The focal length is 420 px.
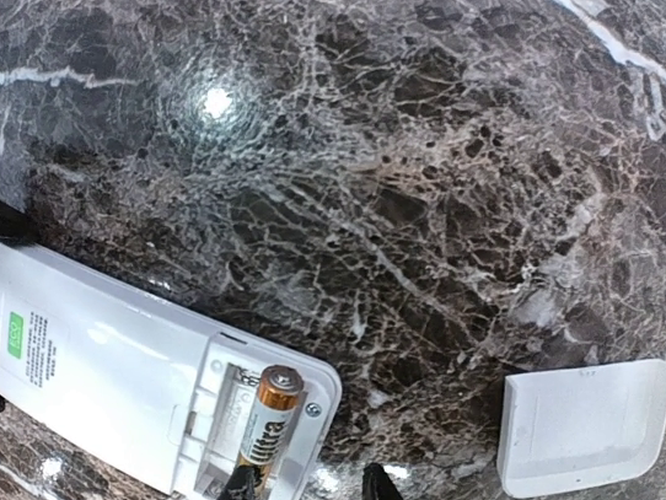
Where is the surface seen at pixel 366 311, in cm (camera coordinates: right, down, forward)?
(0.9, 1.6, 11.2)

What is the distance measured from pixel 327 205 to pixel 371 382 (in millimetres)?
50

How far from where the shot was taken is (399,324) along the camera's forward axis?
11.1 centimetres

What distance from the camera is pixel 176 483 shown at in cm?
10.3

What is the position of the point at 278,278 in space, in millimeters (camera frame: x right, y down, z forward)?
(-15, 8, 114)

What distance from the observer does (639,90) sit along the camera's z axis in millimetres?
100

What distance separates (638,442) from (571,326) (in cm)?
5.0

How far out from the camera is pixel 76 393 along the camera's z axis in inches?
4.08

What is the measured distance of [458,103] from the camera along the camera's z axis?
10.7cm

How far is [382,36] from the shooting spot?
0.353 feet

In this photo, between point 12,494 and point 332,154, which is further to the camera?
point 12,494

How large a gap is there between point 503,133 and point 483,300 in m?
0.046

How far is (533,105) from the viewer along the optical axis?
0.343ft

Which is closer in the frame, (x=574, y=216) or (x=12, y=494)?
(x=574, y=216)

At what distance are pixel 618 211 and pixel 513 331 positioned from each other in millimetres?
47

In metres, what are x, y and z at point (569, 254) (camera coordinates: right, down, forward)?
(0.066, 0.001, 0.105)

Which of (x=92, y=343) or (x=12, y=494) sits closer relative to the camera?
(x=92, y=343)

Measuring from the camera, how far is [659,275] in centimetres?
10.2

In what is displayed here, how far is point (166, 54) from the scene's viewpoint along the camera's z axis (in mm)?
114

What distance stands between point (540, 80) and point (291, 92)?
0.071 m

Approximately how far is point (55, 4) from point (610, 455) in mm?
249
